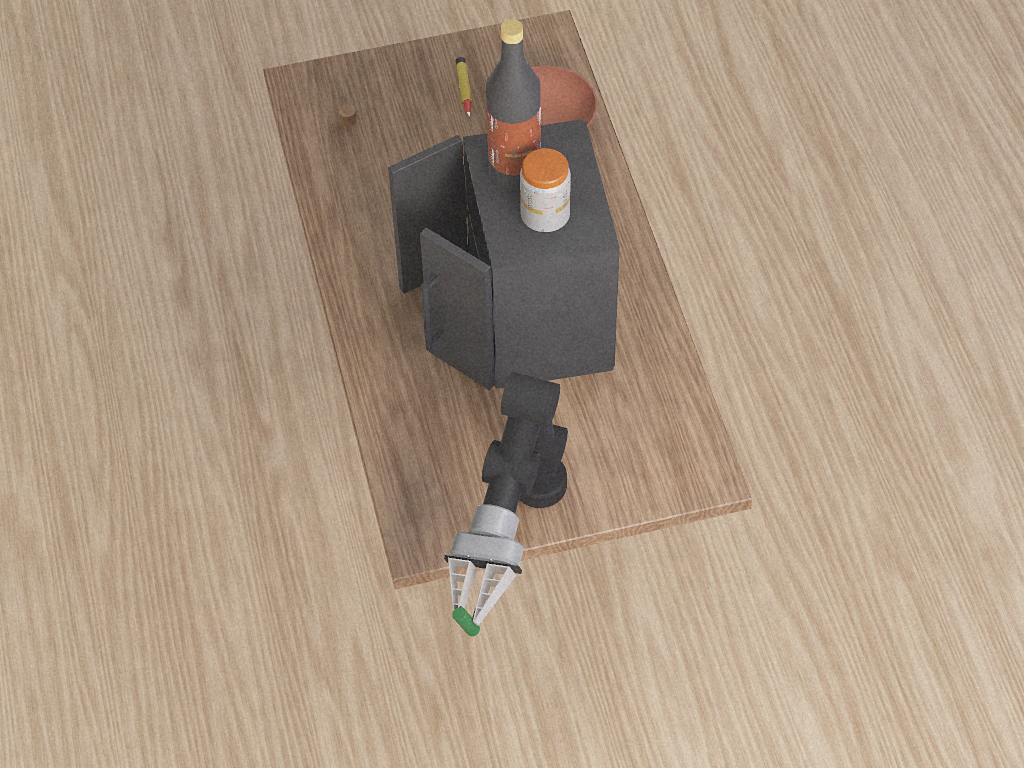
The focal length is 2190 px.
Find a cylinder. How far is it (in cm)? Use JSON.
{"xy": [465, 621], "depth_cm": 291.9}
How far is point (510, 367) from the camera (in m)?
3.283
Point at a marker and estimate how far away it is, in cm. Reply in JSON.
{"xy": [464, 84], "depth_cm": 365.7}
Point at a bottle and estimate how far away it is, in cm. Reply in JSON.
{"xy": [512, 110], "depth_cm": 301.5}
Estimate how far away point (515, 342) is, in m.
3.233
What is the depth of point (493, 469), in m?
3.005
